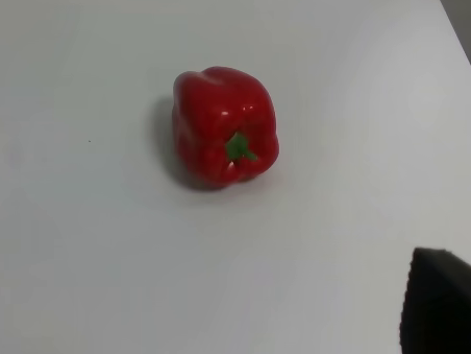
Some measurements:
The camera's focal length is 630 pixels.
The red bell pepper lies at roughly 43.7 cm from the camera.
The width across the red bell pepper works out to 7.5 cm.
